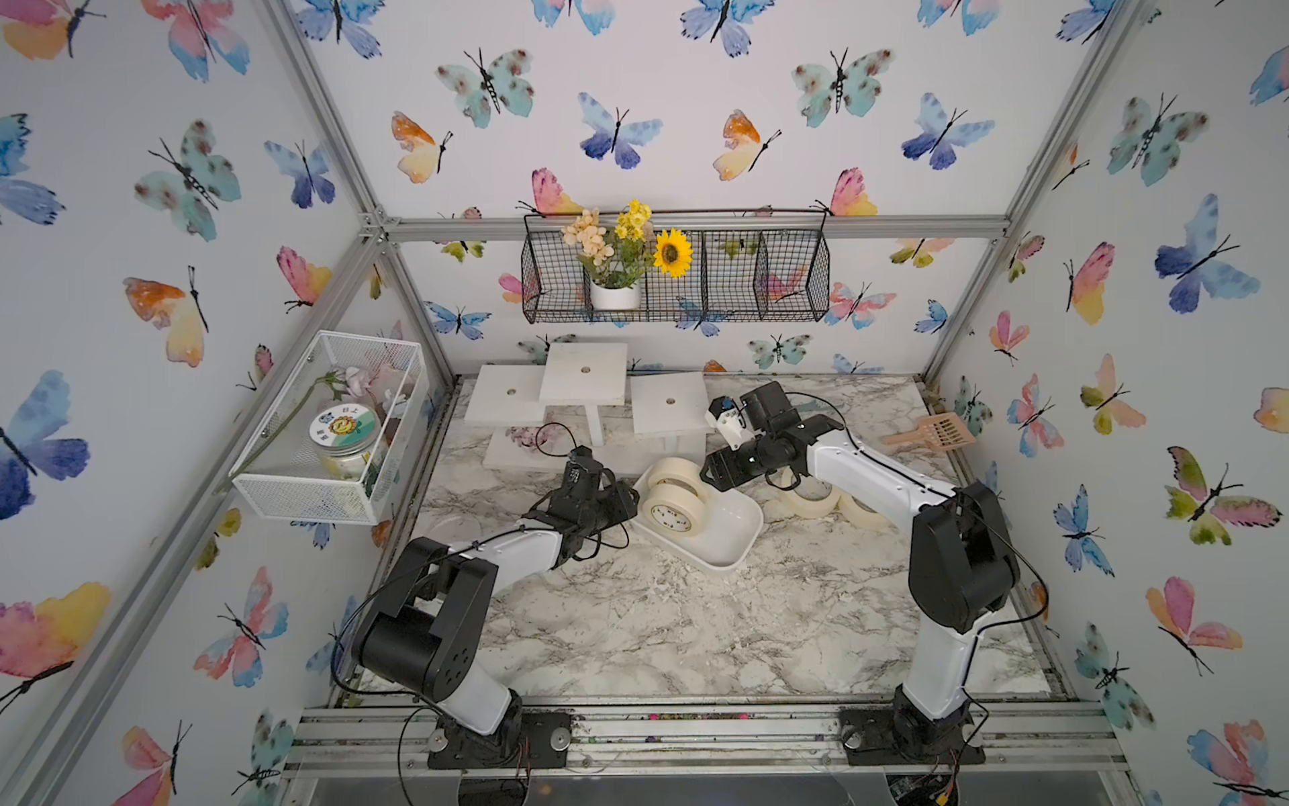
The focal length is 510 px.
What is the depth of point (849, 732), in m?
0.758
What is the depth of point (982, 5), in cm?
72.5
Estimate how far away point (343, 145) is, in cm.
82.8
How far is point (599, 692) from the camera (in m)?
0.801
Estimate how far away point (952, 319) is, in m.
1.133
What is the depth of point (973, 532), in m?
0.546
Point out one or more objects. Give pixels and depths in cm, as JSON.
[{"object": "green lid jar", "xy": [343, 435], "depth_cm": 65.5}, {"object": "aluminium front rail", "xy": [328, 739], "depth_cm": 76.6}, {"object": "artificial flower pot", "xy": [615, 271], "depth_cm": 94.7}]
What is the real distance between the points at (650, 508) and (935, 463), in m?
0.628
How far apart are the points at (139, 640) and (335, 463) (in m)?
0.251
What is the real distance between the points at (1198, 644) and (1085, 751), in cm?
24.1
